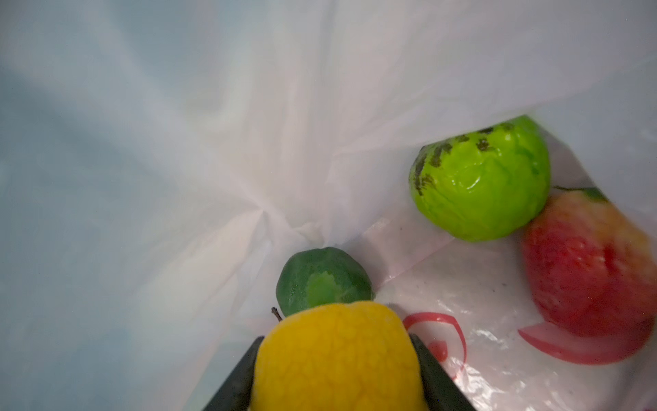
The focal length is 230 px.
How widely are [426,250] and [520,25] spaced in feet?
0.585

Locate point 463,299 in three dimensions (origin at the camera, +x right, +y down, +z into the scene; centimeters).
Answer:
(9.5, 5.9, 17.0)

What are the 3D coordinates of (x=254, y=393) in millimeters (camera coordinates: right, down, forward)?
(-25, 52, 71)

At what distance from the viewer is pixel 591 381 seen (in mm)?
129

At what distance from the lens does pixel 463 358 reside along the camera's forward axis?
16.4 centimetres

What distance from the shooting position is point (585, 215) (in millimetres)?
116

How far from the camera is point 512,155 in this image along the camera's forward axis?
12.2 centimetres

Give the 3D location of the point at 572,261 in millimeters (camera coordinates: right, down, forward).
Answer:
(120, 22, 116)

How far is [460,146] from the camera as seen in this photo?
0.429ft

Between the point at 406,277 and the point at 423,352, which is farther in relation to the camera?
the point at 406,277

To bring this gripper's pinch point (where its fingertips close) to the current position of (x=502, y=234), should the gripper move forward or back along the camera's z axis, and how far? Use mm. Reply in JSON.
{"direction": "forward", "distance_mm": 40}

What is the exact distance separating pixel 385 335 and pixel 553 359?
5.35 inches

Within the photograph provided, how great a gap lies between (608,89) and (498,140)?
93 millimetres

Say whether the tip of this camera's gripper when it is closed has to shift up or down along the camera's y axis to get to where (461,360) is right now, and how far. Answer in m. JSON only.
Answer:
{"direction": "down", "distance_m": 0.047}

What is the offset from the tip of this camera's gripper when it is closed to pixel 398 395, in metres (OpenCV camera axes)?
(0.021, 0.001, -0.024)

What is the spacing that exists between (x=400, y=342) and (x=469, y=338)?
118 mm

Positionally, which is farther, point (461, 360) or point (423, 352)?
point (461, 360)

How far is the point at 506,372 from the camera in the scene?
0.150 m

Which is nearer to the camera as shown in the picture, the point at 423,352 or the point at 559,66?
the point at 423,352

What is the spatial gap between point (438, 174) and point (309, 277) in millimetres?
115

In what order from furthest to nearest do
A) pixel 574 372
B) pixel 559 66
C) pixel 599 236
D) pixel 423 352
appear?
pixel 559 66 > pixel 574 372 > pixel 599 236 > pixel 423 352

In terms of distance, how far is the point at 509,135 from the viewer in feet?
0.406

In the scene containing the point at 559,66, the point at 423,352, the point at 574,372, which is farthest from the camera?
the point at 559,66

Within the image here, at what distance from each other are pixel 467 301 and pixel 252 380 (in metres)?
0.156

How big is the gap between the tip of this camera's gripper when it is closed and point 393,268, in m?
0.121

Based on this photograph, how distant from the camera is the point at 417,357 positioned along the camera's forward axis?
7.8 cm

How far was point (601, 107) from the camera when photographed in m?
0.145
